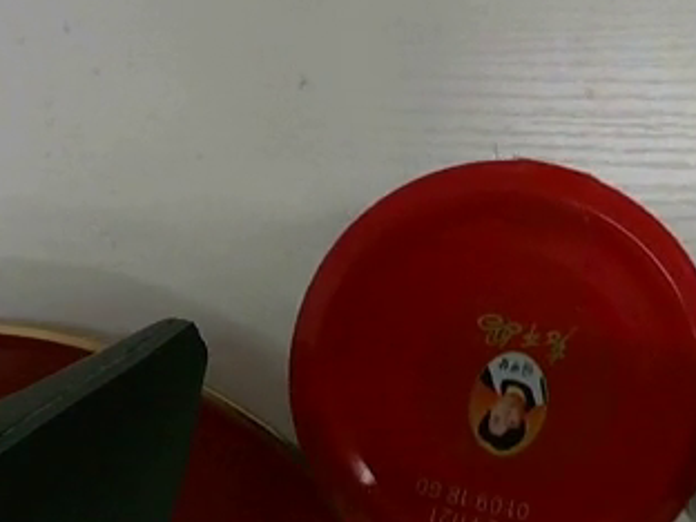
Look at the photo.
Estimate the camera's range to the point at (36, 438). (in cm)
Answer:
10.2cm
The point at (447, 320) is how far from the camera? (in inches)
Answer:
5.1in
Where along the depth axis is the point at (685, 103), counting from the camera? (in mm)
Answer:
248mm
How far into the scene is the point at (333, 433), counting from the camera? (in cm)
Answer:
13.5cm
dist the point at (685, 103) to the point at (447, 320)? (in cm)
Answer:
15.5cm
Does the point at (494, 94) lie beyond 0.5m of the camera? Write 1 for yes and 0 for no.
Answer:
0
